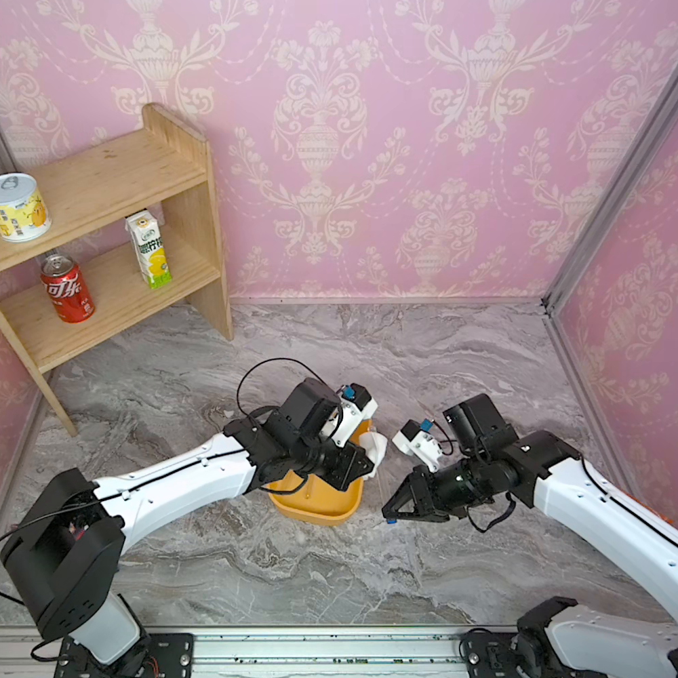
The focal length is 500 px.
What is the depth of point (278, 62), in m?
0.84
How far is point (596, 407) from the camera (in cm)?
109.5
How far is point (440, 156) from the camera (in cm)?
96.8
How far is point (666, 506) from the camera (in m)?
0.91
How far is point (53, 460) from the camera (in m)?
0.97
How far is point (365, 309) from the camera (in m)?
1.22
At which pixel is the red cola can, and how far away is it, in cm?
(72, 296), 84.7 cm
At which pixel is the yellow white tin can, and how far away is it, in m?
(16, 205), 0.673 m
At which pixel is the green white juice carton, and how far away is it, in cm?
(144, 229), 86.5 cm
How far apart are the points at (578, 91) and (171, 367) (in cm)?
93.3
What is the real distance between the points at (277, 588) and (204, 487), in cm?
38.6
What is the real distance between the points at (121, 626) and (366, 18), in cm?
93.3
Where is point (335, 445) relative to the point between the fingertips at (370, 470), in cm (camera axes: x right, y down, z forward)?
-6.3, -5.4, -7.5
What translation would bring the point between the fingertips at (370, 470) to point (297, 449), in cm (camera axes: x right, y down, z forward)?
-11.8, -5.8, -12.6
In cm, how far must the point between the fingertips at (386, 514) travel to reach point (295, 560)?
19.5
